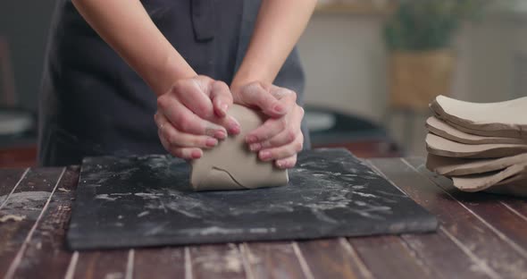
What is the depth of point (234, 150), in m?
0.886
